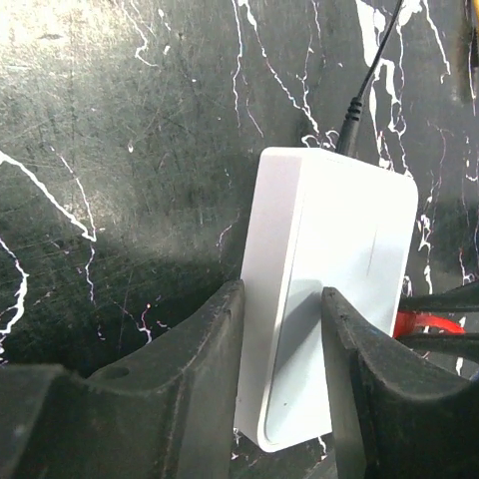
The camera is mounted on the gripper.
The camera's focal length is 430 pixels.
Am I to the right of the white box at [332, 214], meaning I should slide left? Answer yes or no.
no
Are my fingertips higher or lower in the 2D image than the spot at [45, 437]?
higher
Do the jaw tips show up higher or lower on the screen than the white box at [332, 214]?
lower
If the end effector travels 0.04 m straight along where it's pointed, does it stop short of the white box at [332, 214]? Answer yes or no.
no
